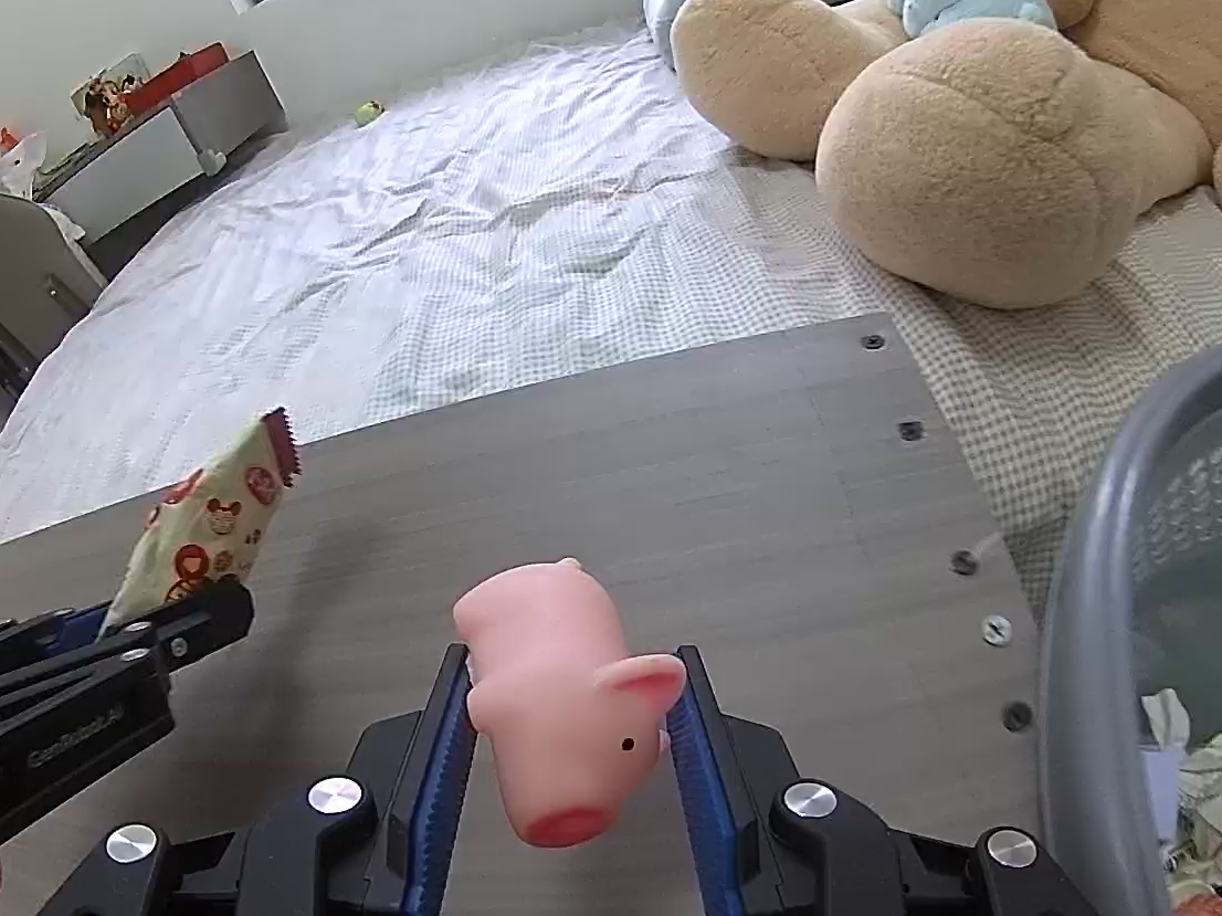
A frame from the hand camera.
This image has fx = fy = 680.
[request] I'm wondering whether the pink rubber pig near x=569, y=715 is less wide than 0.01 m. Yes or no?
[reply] No
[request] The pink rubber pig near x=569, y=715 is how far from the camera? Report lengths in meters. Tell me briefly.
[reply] The depth is 0.094 m.
